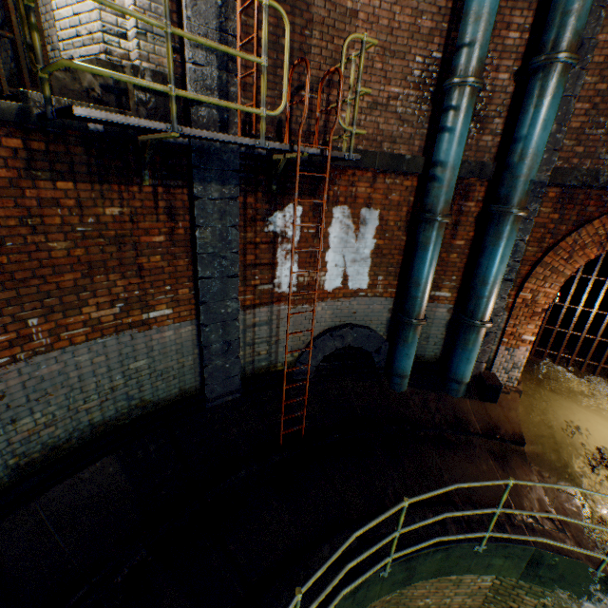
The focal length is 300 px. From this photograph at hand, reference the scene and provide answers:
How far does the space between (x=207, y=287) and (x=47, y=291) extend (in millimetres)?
1897

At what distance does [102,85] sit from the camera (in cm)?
325

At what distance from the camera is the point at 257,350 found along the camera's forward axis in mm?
5914

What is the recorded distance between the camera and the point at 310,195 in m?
5.23

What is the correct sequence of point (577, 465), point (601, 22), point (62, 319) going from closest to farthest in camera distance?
point (62, 319), point (601, 22), point (577, 465)

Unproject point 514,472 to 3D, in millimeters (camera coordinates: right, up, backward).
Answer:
(3615, -2897, -5223)

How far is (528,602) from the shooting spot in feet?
15.8

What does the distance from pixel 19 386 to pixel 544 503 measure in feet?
24.4

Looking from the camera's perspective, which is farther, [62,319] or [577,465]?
[577,465]

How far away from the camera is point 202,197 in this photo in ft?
13.8

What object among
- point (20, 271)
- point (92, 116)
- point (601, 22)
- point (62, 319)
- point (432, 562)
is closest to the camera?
point (92, 116)

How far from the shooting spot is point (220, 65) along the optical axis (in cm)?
380

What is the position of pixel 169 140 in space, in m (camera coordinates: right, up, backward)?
(-1.69, 2.06, -3.81)

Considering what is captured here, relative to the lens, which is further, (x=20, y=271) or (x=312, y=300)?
(x=312, y=300)

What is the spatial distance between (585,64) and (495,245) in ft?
9.65

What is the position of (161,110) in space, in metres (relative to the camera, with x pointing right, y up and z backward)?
(-1.66, 2.26, -3.56)

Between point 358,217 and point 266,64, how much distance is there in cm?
299

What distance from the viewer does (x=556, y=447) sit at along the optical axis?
19.5ft

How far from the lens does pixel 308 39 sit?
4383 mm

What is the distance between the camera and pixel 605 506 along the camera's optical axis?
4.98 m

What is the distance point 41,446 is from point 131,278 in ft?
7.76

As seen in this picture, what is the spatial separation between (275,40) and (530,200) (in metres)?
5.01

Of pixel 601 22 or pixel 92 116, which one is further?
pixel 601 22
